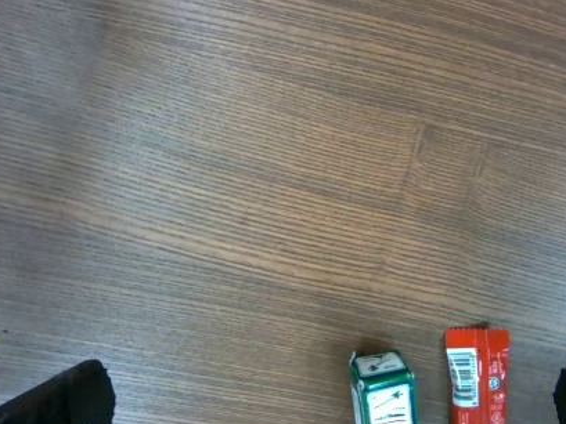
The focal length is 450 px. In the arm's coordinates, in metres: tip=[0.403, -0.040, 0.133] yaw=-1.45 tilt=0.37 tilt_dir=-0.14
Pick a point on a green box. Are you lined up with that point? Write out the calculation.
Green box: at (384, 381)
Going straight down, the gripper lands at: (308, 263)
Gap right in the picture: about 0.037 m
Gap up in the picture: about -0.056 m
Picture right, in the arm's axes = (cos(yaw), sin(yaw)) = (cos(-1.45), sin(-1.45)) = (0.121, -0.993)
Picture up, in the arm's axes = (-sin(yaw), cos(yaw)) = (0.993, 0.121)
Move = gap right * picture right + gap up * picture up = 0.037 * (0.121, -0.993) + (-0.056) * (0.993, 0.121) = (-0.051, -0.044) m
New position = tip + move = (0.403, -0.040) + (-0.051, -0.044) = (0.352, -0.084) m
Length of the move = sqrt((-0.051)^2 + (-0.044)^2) = 0.067 m
Lined up (within 0.02 m)? 0.067 >= 0.02, so no
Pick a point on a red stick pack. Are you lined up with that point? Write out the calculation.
Red stick pack: at (476, 344)
Going straight down, the gripper lands at: (308, 263)
Gap right in the picture: about 0.092 m
Gap up in the picture: about -0.045 m
Picture right, in the arm's axes = (cos(yaw), sin(yaw)) = (cos(-1.45), sin(-1.45)) = (0.121, -0.993)
Picture up, in the arm's axes = (-sin(yaw), cos(yaw)) = (0.993, 0.121)
Move = gap right * picture right + gap up * picture up = 0.092 * (0.121, -0.993) + (-0.045) * (0.993, 0.121) = (-0.034, -0.097) m
New position = tip + move = (0.403, -0.040) + (-0.034, -0.097) = (0.369, -0.137) m
Length of the move = sqrt((-0.034)^2 + (-0.097)^2) = 0.103 m
Lined up (within 0.02 m)? 0.103 >= 0.02, so no
